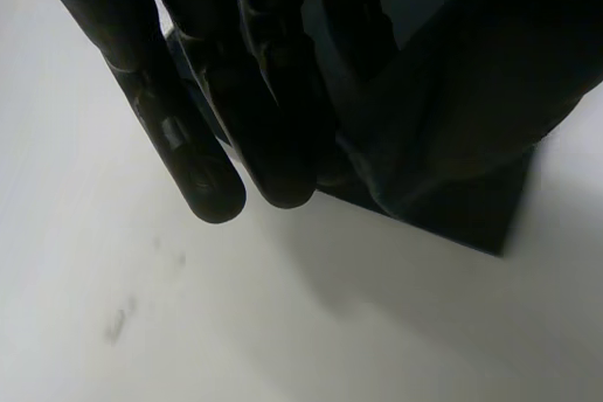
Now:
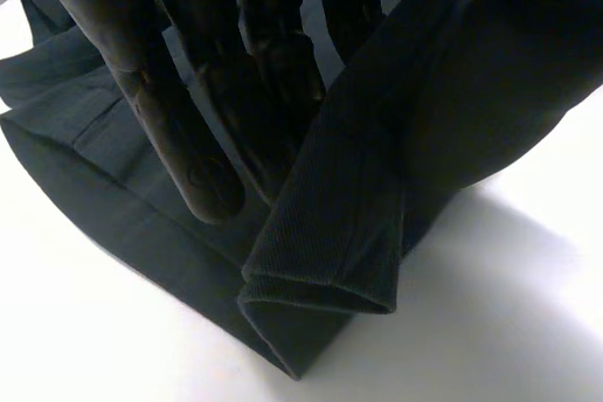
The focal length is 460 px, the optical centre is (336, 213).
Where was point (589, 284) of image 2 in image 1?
out of view
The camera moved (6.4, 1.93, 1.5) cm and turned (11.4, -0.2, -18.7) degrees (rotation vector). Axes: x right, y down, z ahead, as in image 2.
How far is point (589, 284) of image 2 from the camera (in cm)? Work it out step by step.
Same point in image 1: out of view, so can't triangulate
Depth by eye: about 17.3 cm
